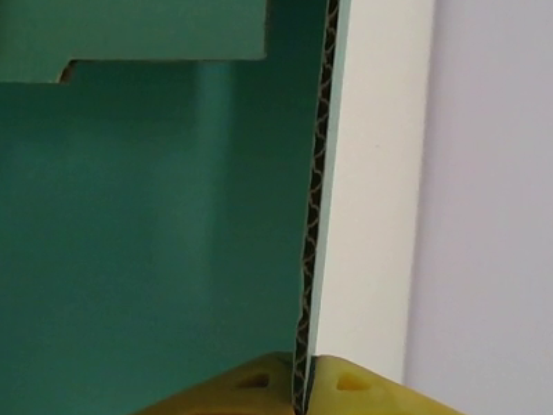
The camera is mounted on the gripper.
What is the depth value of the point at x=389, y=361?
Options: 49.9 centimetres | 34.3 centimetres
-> 49.9 centimetres
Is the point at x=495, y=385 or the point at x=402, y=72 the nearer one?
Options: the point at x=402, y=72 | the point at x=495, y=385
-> the point at x=402, y=72
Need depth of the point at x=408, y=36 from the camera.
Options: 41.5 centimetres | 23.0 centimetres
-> 41.5 centimetres
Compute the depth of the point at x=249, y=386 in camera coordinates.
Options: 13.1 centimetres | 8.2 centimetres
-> 8.2 centimetres
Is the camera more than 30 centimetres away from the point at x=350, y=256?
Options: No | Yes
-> Yes
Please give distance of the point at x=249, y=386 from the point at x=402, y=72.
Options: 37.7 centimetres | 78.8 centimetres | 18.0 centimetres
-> 37.7 centimetres
